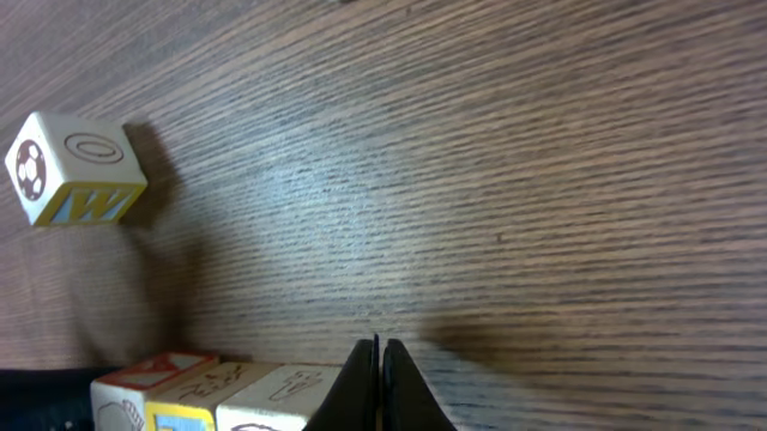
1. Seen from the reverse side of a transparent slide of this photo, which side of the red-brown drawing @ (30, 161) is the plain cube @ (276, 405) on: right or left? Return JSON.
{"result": "left"}
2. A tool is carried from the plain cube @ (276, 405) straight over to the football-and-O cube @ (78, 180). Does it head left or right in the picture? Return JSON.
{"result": "left"}
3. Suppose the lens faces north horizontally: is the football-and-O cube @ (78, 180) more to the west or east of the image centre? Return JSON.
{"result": "west"}
